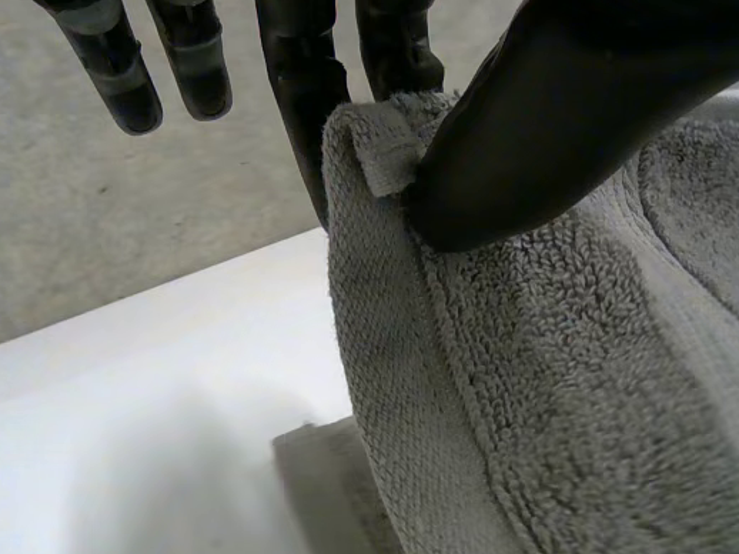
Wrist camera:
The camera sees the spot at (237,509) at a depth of 21.0 cm.
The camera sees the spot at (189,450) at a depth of 25.1 cm.
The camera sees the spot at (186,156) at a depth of 53.2 cm.
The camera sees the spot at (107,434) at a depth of 27.2 cm.
